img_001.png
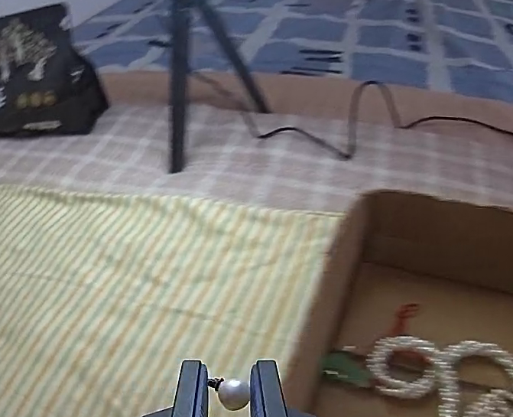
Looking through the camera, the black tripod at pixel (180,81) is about 426 millimetres away.
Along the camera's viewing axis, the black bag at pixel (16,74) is 480 millimetres out.
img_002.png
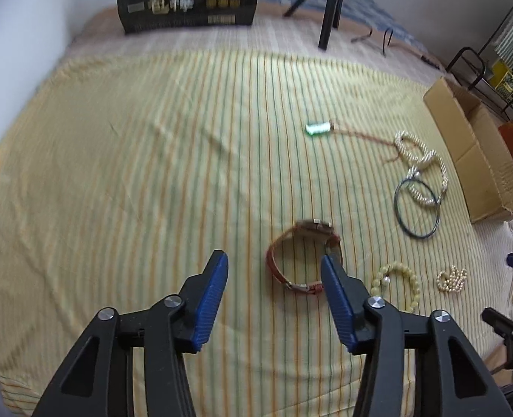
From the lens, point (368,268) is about 186 millimetres away.
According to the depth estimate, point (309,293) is 168 millimetres from the camera.
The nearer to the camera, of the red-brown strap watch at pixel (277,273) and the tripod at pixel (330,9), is the red-brown strap watch.
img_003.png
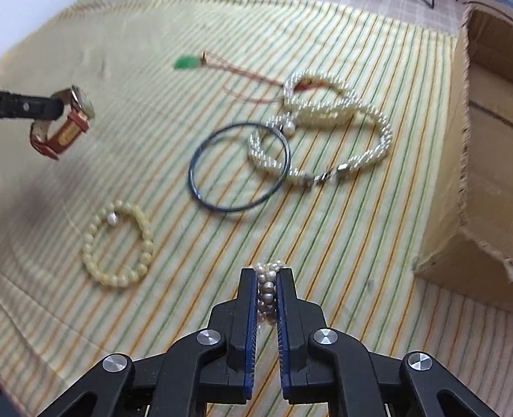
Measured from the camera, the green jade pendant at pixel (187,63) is 268 millimetres away.
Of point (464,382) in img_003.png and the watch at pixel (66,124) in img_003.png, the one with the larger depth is the watch at pixel (66,124) in img_003.png.
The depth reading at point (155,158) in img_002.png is 194 millimetres.
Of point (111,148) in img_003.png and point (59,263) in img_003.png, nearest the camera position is point (59,263) in img_003.png.
